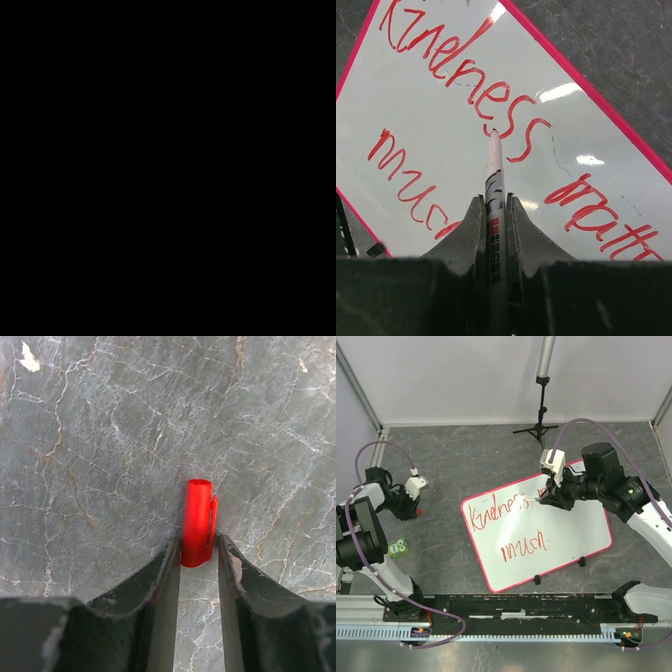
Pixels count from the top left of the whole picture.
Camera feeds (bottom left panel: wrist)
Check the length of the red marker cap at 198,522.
Around 4.2 cm
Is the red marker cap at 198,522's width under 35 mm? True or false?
True
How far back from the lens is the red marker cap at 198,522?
Around 13.9 cm
